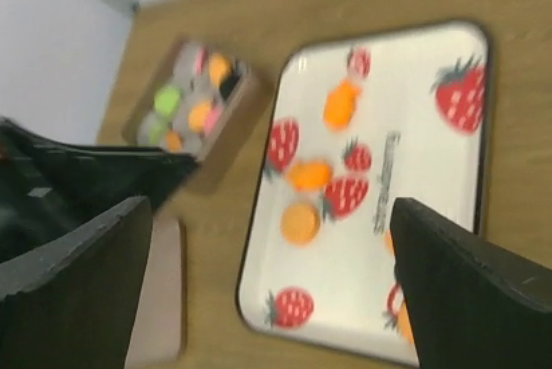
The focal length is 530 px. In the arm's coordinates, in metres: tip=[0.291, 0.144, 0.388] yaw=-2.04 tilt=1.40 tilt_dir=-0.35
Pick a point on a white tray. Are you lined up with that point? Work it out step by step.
White tray: pixel (322, 291)
Going straight down, the gripper lands at: (537, 340)
Error right in the picture ≈ -0.195 m
Error up in the picture ≈ 0.064 m
Picture right, in the arm's axes = (cos(yaw), sin(yaw)) = (cos(-2.04), sin(-2.04)) = (-0.452, -0.892)
Picture up, in the arm's axes = (-sin(yaw), cos(yaw)) = (0.892, -0.452)
Move = error right × picture right + error up × picture up = -0.195 × (-0.452, -0.892) + 0.064 × (0.892, -0.452) = (0.145, 0.145) m
New position = tip + move = (0.291, 0.144) + (0.145, 0.145) = (0.436, 0.289) m
Length of the move = √(0.145² + 0.145²) = 0.205 m
Lined up (within 0.02 m)? 0.205 ≥ 0.02, so no
